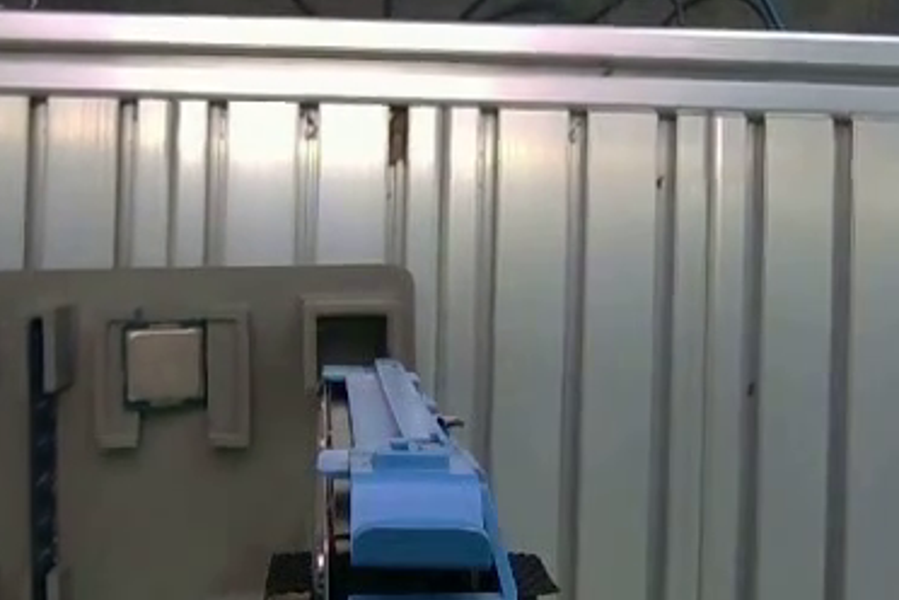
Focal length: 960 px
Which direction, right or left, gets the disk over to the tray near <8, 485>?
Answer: left
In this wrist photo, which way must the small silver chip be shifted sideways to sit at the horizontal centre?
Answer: right
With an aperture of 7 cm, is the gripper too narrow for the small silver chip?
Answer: no
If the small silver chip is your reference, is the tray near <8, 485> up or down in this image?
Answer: down
